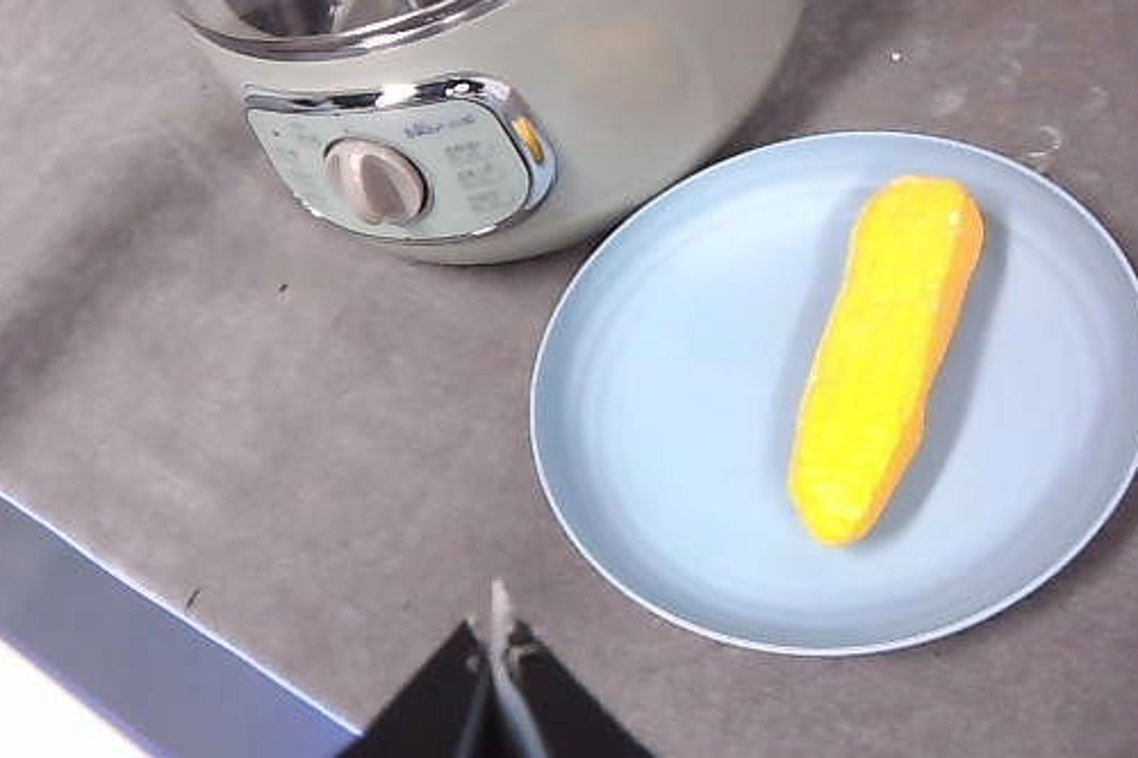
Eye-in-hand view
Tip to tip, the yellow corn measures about 5.1 inches.
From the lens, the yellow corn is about 13.3 inches away.
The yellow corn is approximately 1.4 inches in width.
